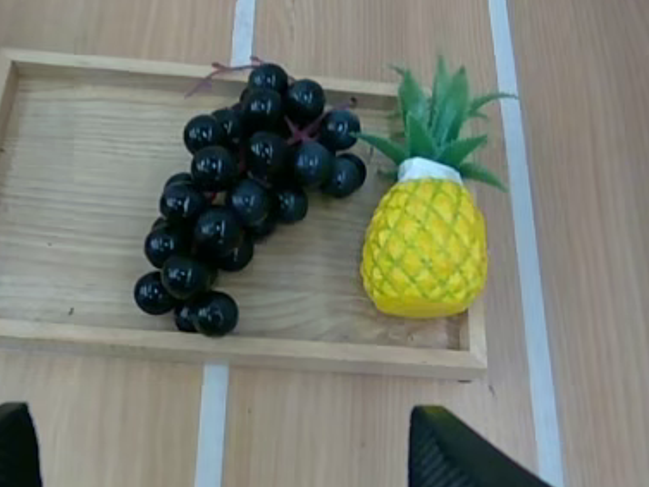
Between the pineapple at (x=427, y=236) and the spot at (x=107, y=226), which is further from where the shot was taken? the spot at (x=107, y=226)
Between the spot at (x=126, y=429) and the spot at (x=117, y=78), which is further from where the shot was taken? the spot at (x=117, y=78)
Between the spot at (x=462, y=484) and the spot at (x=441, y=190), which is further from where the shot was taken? the spot at (x=441, y=190)
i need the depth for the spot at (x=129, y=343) I'd say 0.301 metres.
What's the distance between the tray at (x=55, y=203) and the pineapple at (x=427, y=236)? Somewhere around 0.190 metres.
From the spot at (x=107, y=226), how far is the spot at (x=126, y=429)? Around 0.102 metres.
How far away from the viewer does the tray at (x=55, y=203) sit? About 0.339 metres from the camera.
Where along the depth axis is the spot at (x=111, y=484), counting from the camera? Approximately 0.297 metres.
